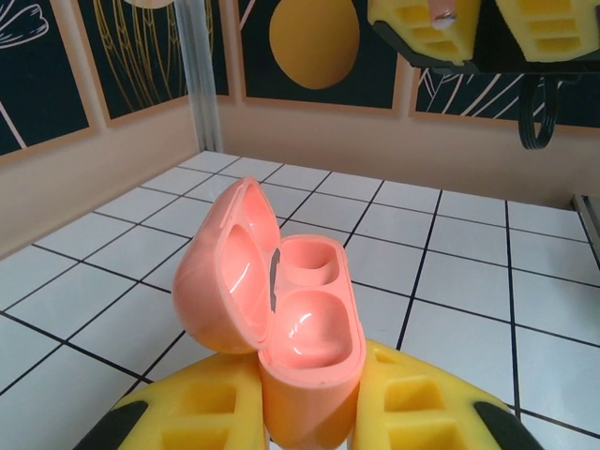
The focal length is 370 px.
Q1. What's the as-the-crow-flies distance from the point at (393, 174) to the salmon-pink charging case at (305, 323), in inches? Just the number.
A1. 26.7

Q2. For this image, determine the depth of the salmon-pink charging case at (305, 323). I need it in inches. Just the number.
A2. 3.2

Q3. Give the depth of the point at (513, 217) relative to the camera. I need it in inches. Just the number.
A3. 21.6

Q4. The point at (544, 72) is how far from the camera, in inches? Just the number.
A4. 5.2

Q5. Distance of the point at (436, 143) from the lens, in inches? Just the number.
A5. 26.3

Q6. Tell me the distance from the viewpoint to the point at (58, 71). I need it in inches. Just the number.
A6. 21.3

